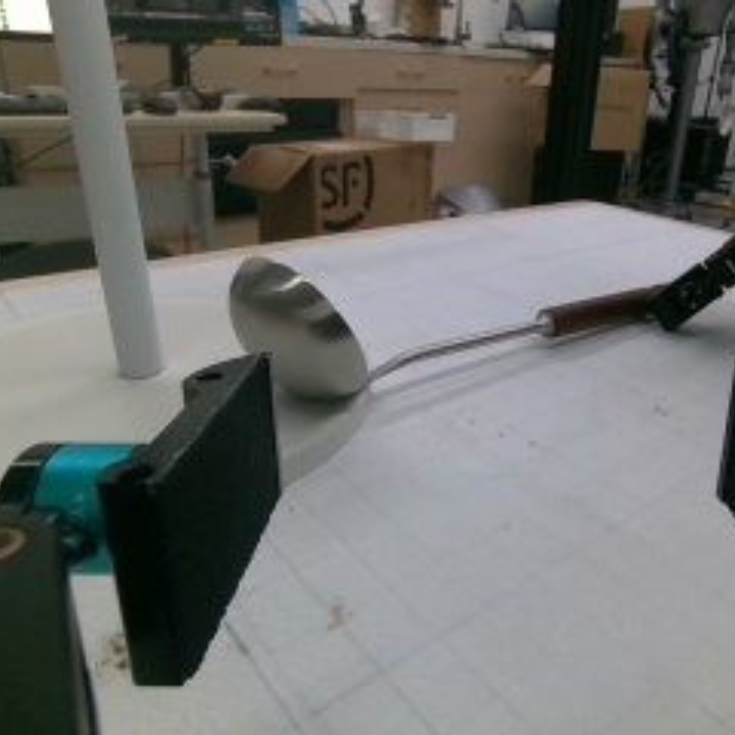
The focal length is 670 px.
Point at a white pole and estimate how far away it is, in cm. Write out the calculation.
Pixel: (84, 59)
Edge pixels: (83, 192), (134, 182)
Span in pixels = √((134 − 83)² + (192 − 182)²) = 52 px
Real span ≈ 2.0 cm
Distance = focal length × real span ÷ span in pixels = 670 × 2.0 ÷ 52 = 25.8 cm
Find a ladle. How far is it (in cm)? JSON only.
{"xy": [286, 320], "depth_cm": 25.3}
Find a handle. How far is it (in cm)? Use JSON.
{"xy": [610, 310], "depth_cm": 40.2}
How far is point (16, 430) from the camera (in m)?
0.254
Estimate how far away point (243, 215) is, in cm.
272.3
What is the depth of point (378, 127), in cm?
216.7
